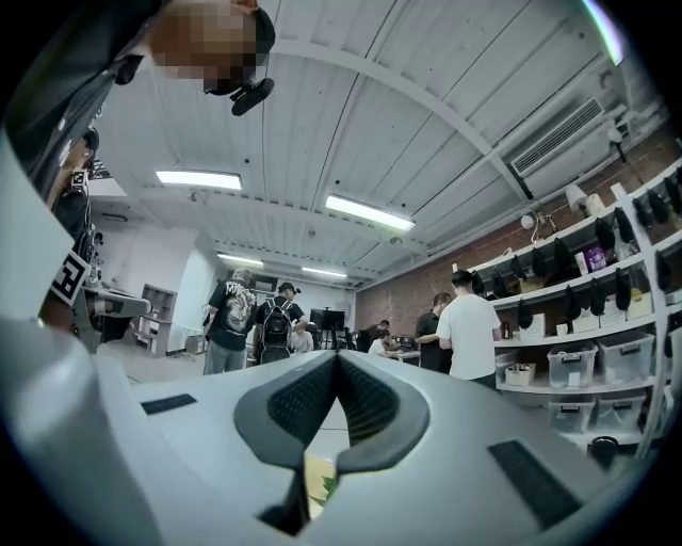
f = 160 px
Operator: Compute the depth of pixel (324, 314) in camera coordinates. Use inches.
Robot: 217.2 in
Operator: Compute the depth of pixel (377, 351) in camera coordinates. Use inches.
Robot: 103.1 in
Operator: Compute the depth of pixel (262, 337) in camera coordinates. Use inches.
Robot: 60.8 in
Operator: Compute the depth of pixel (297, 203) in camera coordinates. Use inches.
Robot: 94.2 in
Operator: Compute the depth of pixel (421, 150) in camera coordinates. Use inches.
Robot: 54.2 in
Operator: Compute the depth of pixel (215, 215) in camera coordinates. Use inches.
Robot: 107.2 in
